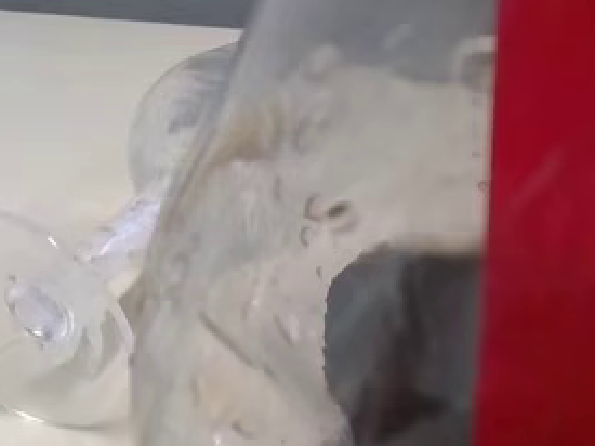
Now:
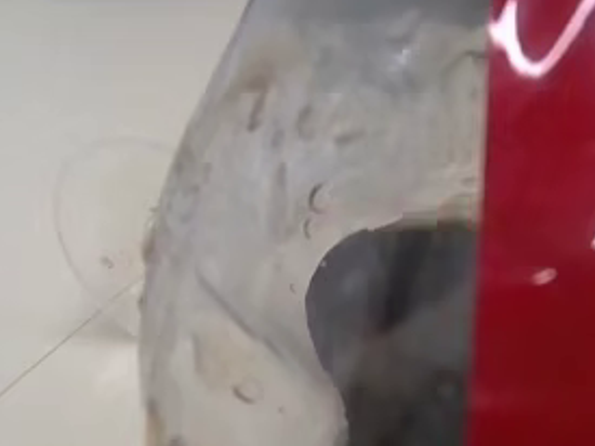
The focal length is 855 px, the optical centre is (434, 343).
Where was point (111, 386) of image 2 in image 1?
out of view
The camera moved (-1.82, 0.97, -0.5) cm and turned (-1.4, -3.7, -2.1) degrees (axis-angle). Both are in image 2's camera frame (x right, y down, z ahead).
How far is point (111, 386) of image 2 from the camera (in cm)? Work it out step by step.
In image 1: out of view, so can't triangulate
Depth ≈ 23.9 cm
